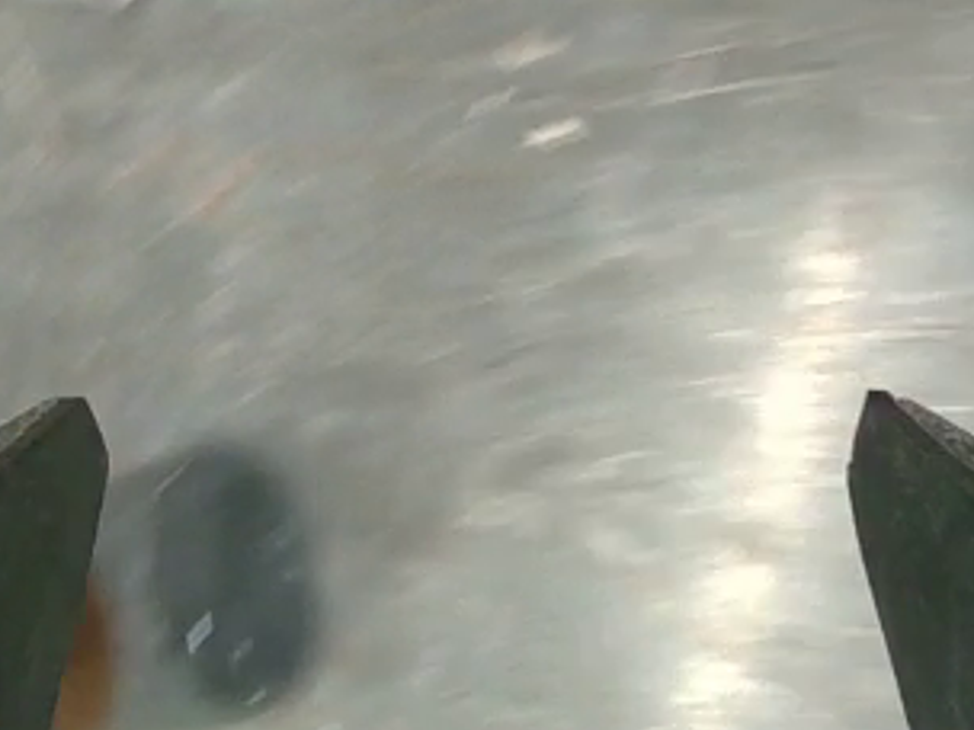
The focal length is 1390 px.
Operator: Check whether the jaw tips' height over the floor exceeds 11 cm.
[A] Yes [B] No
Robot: [A] Yes
